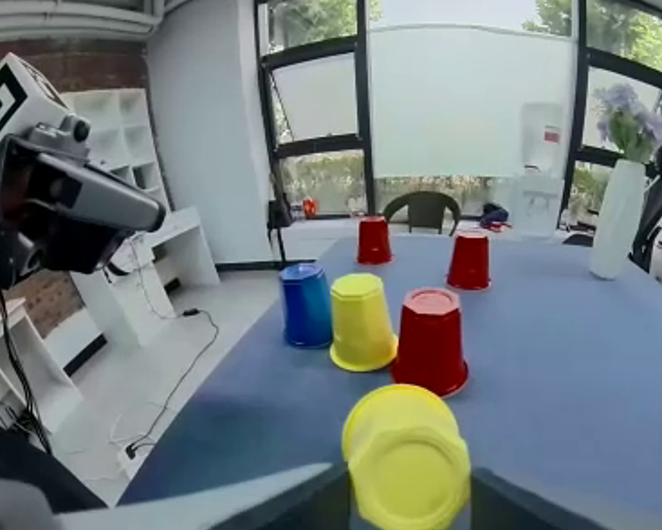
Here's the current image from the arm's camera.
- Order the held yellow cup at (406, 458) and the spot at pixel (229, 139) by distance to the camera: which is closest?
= held yellow cup at (406, 458)
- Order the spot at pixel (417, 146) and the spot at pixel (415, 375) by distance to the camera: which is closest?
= spot at pixel (415, 375)
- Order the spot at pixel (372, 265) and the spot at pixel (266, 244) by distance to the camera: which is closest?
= spot at pixel (372, 265)
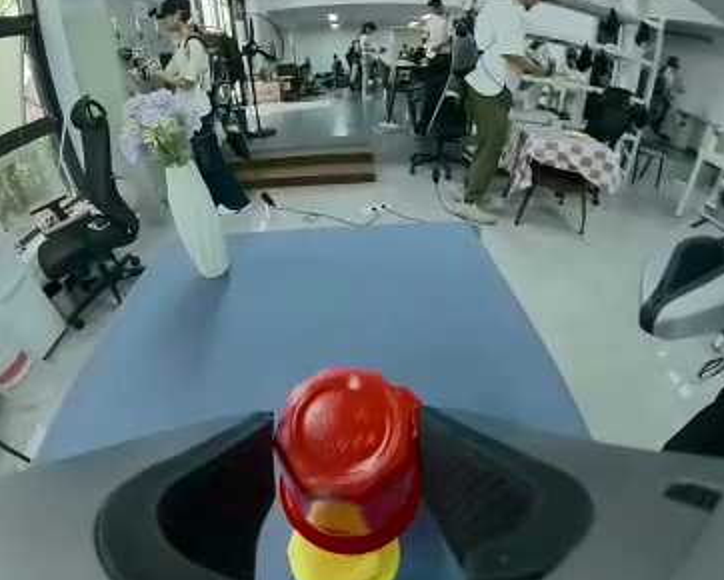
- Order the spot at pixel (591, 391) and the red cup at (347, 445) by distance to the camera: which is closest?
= red cup at (347, 445)
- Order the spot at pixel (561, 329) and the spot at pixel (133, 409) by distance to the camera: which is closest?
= spot at pixel (133, 409)
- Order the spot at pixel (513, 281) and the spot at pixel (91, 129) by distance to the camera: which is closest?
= spot at pixel (91, 129)
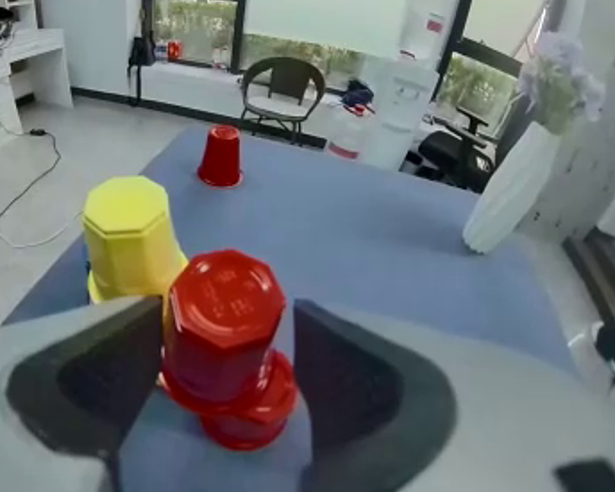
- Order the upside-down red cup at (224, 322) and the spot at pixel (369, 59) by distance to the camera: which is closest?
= upside-down red cup at (224, 322)
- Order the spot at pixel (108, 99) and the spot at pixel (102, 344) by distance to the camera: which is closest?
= spot at pixel (102, 344)
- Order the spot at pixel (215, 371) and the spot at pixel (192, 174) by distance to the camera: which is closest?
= spot at pixel (215, 371)
